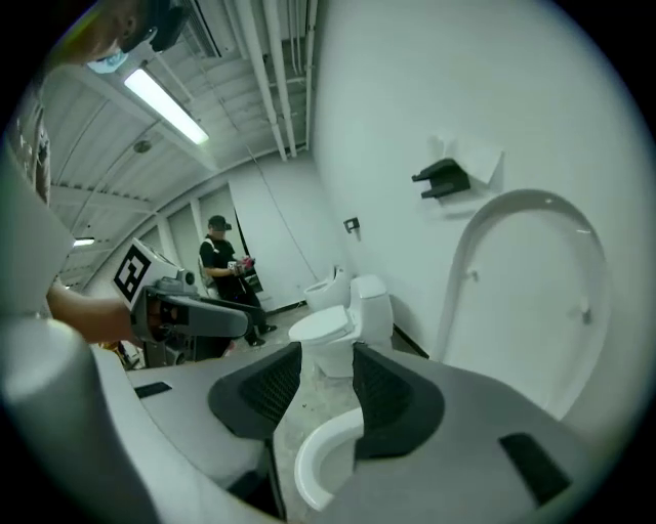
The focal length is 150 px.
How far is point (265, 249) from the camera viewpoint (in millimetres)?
2503

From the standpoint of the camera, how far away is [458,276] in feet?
1.079

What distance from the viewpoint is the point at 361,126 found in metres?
0.800

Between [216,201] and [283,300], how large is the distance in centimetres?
221.1

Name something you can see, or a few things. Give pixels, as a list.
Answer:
- seat (533, 297)
- person (220, 266)

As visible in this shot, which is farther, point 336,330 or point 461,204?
point 336,330

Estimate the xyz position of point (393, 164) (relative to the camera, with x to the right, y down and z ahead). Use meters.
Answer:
(0.340, -0.519, 0.695)

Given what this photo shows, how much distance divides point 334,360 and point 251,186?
2.799 m

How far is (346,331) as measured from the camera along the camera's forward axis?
36.13 inches

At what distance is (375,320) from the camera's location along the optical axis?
2.836 ft

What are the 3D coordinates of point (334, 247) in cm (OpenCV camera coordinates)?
(10.6, -26.8, 261.9)

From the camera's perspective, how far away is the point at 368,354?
0.286 feet

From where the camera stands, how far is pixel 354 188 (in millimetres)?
1305

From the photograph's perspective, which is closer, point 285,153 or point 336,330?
point 336,330

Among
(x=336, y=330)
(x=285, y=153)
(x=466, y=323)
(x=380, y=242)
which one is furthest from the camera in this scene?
(x=285, y=153)

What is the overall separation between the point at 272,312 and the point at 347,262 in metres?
1.629

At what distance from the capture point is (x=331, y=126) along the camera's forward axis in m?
1.206

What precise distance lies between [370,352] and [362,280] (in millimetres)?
942
